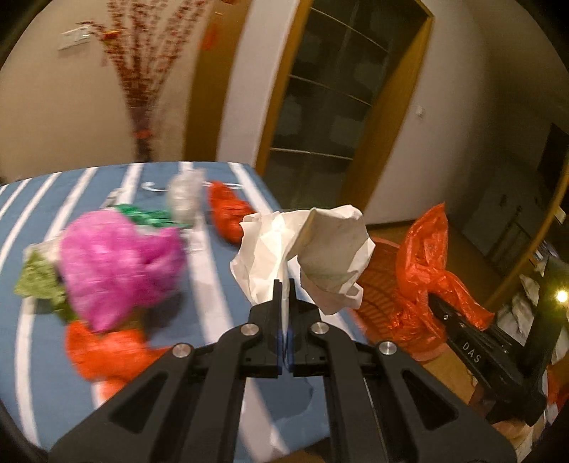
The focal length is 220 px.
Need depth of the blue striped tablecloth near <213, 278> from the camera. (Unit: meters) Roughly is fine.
The depth is 0.26m.

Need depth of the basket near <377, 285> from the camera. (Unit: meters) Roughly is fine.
The depth is 0.49m.

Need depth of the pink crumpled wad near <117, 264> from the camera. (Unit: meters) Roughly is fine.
The depth is 0.15m.

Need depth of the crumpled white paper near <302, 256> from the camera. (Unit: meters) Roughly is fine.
The depth is 0.12m.

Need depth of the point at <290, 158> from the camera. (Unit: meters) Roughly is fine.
The depth is 1.48m.

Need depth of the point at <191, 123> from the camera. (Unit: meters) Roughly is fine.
The depth is 0.79m.

